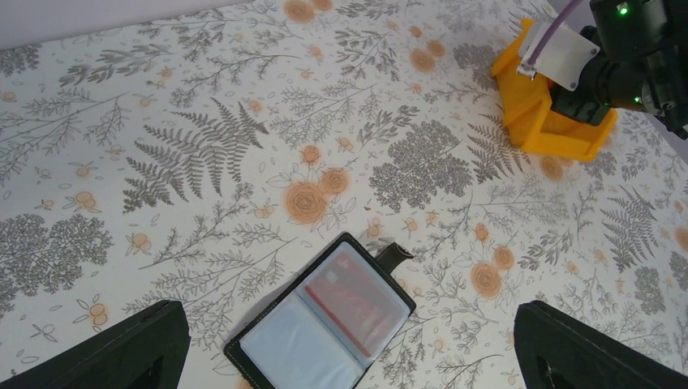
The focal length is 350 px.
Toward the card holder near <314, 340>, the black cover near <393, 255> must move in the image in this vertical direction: down.
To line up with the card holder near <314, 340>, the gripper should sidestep left.
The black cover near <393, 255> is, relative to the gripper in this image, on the right.
